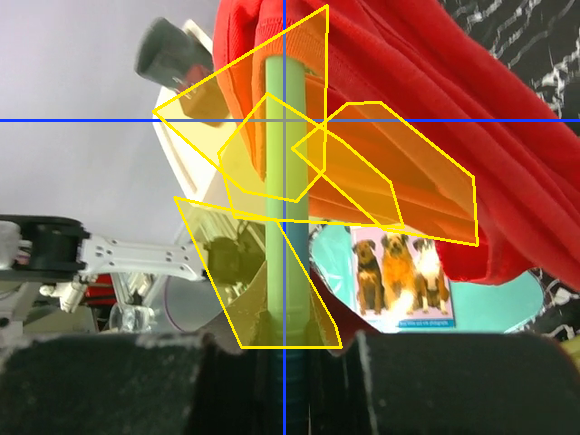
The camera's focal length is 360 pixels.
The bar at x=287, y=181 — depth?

Approx. 9 centimetres.

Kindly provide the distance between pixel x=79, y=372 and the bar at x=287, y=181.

Approx. 7 centimetres.

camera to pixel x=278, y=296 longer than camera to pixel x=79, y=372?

Yes.

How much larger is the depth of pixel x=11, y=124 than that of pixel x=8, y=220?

Approx. 15 centimetres.

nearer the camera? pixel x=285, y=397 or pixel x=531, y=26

Pixel x=285, y=397.

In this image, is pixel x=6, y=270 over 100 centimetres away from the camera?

No.

